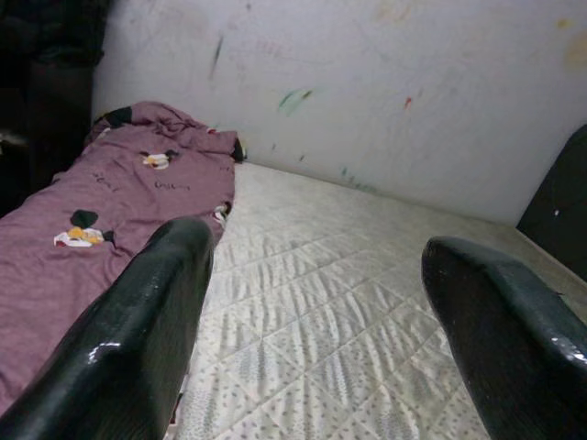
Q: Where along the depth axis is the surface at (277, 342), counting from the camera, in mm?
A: about 634 mm
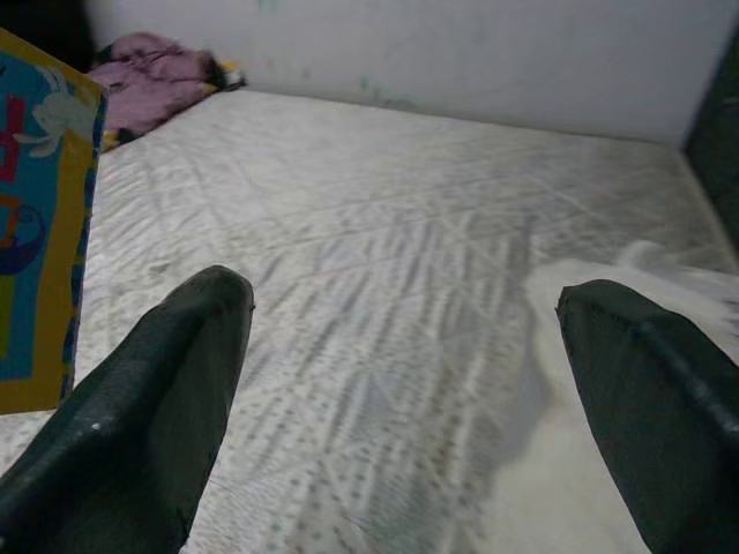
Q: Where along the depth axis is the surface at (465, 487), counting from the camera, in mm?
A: about 447 mm
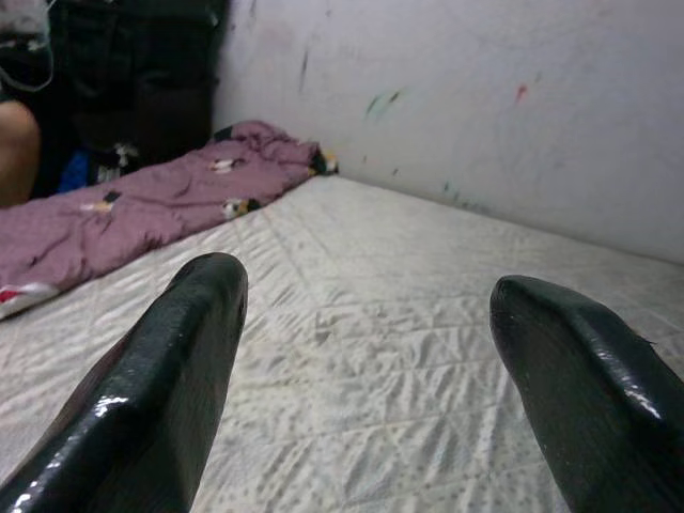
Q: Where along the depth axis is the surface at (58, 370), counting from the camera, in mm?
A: about 585 mm
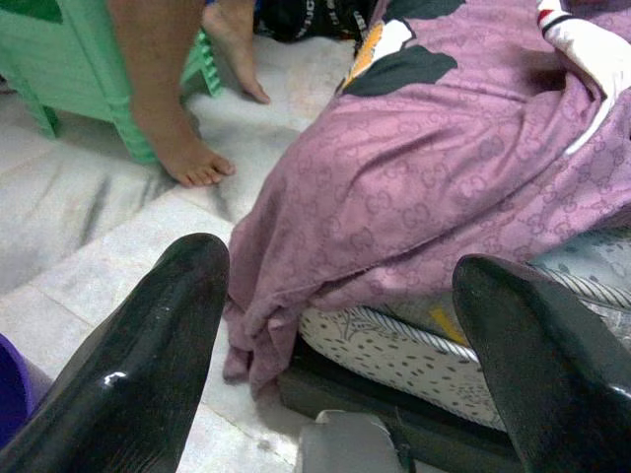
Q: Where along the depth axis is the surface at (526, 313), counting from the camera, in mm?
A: about 69 mm
